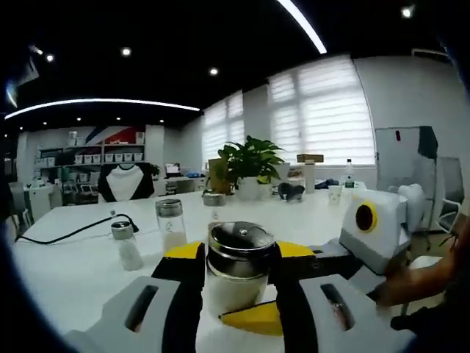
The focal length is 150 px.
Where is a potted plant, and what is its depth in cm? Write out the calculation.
Position in the image: (252, 159)
Endpoints: (225, 176), (280, 158)
Span in the image = √((280 − 225)² + (176 − 158)²) = 58 px
Actual span ≈ 32.0 cm
Depth = focal length × actual span ÷ span in the image = 150 × 32.0 ÷ 58 = 82.8 cm
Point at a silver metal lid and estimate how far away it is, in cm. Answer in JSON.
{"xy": [170, 207], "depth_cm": 25.7}
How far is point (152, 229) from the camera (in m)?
0.414
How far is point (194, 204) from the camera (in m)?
0.771
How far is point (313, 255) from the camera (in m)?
0.075
